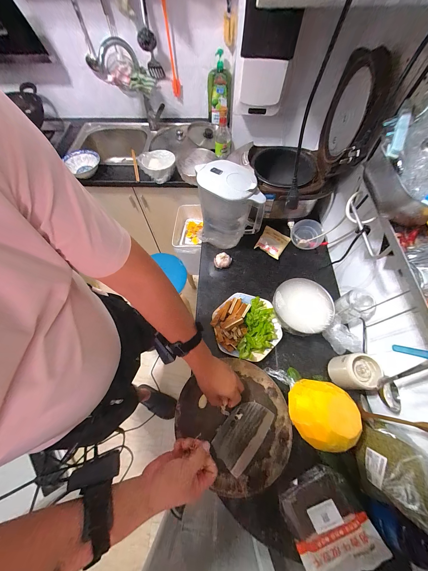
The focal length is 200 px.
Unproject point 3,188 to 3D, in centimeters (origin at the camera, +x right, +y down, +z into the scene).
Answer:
(-18.7, -8.6, 17.7)

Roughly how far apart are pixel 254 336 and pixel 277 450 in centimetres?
26.6

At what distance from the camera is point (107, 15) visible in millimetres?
832

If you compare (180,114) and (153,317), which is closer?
(153,317)

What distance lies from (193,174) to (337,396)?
899mm

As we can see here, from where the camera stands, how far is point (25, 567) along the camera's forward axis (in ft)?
0.75

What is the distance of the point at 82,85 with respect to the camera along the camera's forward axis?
106.5 centimetres

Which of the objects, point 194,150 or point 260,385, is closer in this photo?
point 260,385

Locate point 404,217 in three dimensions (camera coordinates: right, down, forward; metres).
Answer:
(0.304, -0.108, 0.319)

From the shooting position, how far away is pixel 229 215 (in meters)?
0.61

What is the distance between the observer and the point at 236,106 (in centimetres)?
74.7

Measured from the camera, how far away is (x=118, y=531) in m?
0.28

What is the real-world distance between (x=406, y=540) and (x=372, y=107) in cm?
95.2

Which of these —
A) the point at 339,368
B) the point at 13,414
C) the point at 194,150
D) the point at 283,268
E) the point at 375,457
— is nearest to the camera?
the point at 13,414

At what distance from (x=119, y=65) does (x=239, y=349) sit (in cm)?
134.8

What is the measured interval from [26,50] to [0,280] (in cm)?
140.2

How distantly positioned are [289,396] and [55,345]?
504 mm

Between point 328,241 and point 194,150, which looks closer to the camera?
point 328,241

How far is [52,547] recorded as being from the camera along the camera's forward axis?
0.809 ft

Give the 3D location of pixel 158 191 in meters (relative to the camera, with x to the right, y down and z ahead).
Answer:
(-0.278, -0.472, 1.007)

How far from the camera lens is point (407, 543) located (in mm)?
392

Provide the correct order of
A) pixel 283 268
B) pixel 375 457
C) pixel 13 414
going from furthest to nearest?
pixel 283 268 > pixel 375 457 > pixel 13 414

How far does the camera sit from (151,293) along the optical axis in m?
0.36
